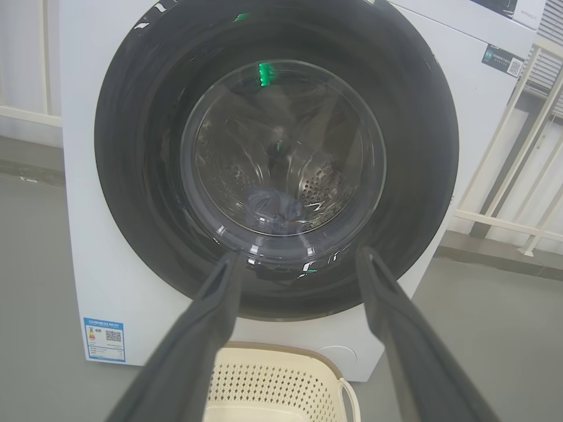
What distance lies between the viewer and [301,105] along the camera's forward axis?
0.397 metres

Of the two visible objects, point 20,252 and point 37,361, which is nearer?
point 37,361

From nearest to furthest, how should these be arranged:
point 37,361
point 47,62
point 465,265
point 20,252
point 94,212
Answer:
point 94,212 < point 37,361 < point 20,252 < point 47,62 < point 465,265

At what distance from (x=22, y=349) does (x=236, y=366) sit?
16.87 inches

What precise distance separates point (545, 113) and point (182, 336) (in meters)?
1.886

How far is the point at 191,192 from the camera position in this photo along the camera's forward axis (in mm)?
442

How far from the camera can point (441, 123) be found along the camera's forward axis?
1.165 feet

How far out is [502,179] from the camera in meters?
1.477

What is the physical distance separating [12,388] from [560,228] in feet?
7.681

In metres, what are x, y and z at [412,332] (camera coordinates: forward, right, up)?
(0.064, 0.031, -0.029)

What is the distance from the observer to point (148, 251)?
42.9cm

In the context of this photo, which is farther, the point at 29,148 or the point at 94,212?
the point at 29,148

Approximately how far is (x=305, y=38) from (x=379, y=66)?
92 mm

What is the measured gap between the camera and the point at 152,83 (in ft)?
1.150

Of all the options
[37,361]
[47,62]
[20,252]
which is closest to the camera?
[37,361]

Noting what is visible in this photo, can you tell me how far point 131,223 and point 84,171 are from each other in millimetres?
95

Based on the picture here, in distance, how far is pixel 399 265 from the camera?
0.432 metres

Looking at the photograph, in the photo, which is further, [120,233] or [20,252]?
[20,252]

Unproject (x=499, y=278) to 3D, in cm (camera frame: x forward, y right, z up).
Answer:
(131.7, 110.5, -34.0)

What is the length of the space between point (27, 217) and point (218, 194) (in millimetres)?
899

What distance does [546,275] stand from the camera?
4.608ft

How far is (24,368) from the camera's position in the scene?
21.17 inches

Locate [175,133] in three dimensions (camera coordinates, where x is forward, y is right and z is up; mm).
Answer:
(399, -140, 103)
